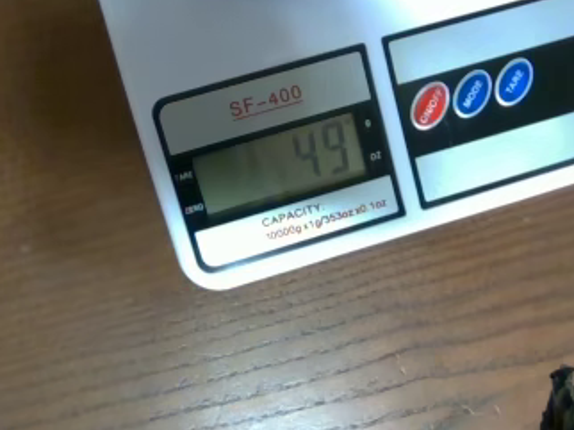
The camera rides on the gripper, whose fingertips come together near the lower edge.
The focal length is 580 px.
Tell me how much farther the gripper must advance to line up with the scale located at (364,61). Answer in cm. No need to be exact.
Around 11 cm forward.
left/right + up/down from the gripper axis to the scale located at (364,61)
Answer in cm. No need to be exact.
Move 3 cm to the right and 4 cm up.
